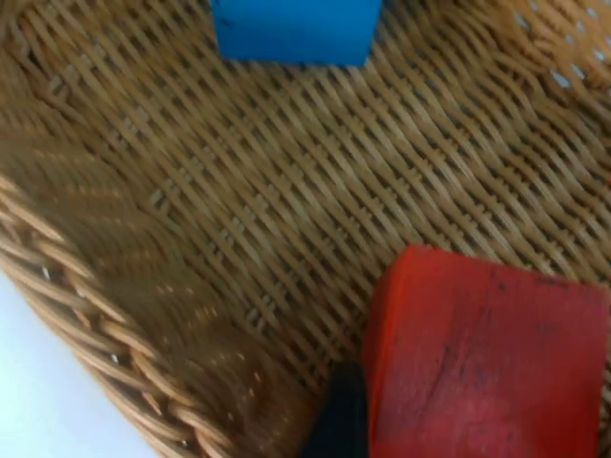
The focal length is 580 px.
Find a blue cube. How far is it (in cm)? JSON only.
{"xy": [291, 28], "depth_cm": 17.9}
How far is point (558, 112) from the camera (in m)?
0.201
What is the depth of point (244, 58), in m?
0.197
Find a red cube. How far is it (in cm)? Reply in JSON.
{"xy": [487, 364], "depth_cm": 13.0}
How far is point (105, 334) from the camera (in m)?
0.126
